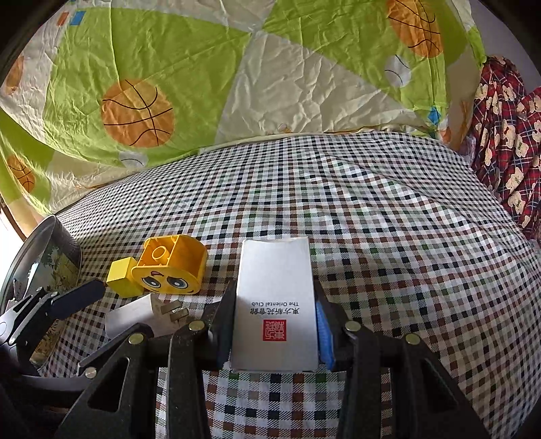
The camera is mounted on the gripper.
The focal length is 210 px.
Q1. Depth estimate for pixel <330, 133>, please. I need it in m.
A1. roughly 0.345m

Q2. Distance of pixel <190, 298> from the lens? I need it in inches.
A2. roughly 6.0in

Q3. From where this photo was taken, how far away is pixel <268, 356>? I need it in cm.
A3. roughly 8.2cm

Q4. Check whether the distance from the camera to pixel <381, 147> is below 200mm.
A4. no

